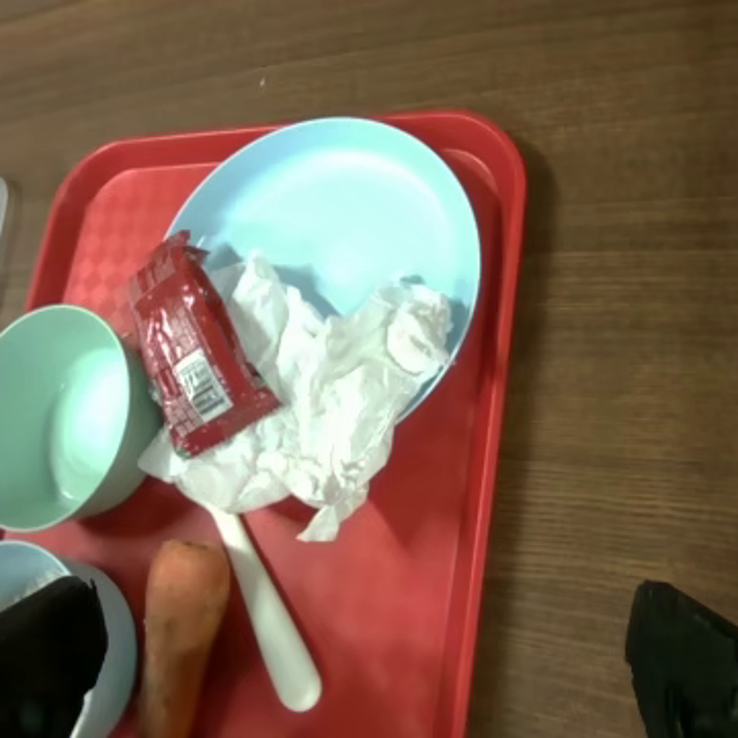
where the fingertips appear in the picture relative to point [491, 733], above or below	above
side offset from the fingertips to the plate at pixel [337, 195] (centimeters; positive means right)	-1.5
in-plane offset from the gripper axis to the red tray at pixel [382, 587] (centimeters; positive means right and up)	0.9, -14.6
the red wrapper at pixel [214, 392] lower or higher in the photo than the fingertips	higher
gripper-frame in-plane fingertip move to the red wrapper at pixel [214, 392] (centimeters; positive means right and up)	-7.1, -7.1
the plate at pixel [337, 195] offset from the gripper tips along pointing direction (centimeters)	29.6
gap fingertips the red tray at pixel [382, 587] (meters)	0.219
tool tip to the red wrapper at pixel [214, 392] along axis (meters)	0.211
